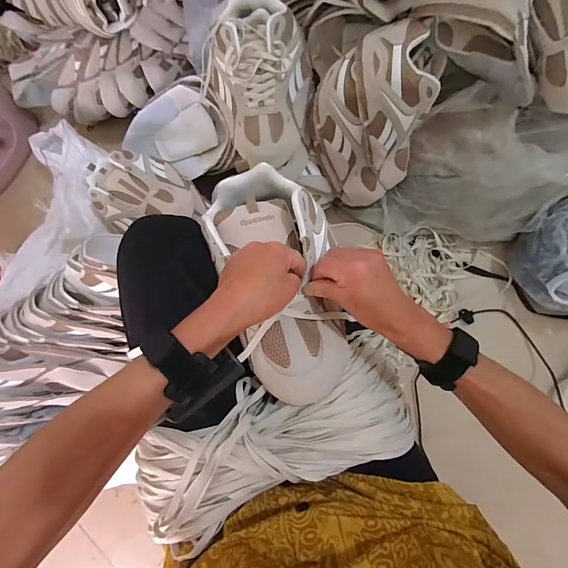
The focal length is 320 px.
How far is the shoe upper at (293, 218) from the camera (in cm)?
34.7
